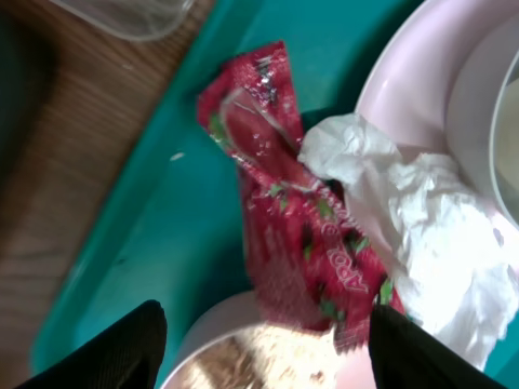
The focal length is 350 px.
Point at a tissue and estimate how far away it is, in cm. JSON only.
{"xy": [425, 223], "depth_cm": 14.2}
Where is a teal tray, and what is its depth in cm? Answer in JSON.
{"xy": [161, 254], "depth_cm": 18.7}
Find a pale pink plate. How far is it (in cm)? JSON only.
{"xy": [403, 97], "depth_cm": 17.4}
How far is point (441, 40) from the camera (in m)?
0.164
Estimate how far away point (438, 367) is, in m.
0.061
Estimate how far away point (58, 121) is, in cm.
16.2
